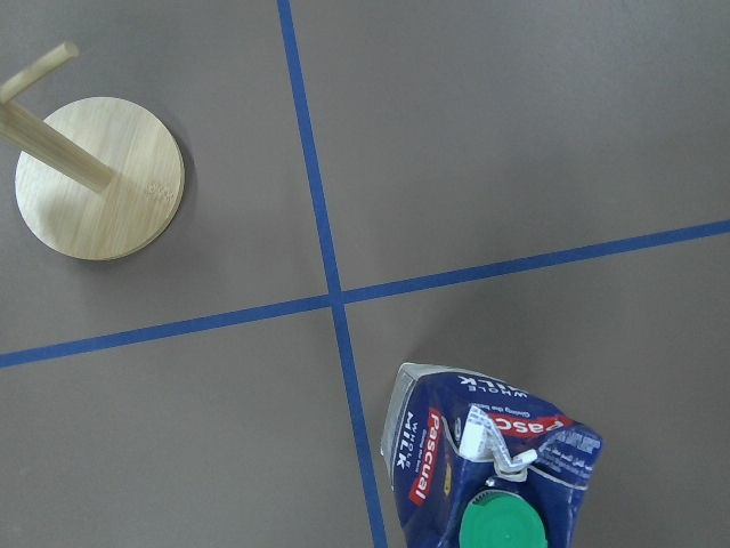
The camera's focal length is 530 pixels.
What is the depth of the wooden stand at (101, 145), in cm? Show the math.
Physical size ≈ 12.1 cm
Edge pixels: (18, 203), (148, 113)
Apparent size = √((148 − 18)² + (203 − 113)²) = 158 px
Distance from the camera = focal length × physical size ÷ apparent size = 530 × 12.1 ÷ 158 = 40.6 cm
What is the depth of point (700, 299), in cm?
41.5
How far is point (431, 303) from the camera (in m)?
0.411
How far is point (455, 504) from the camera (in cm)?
20.7
